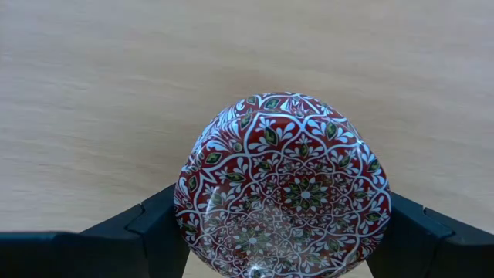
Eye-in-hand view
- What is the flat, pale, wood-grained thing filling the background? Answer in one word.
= Table
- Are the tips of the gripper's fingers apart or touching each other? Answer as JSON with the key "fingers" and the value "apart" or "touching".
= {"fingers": "apart"}
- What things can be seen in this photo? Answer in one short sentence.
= A round, shiny red-and-white floral patterned object and two black gripper fingers are seen above a pale wooden table.
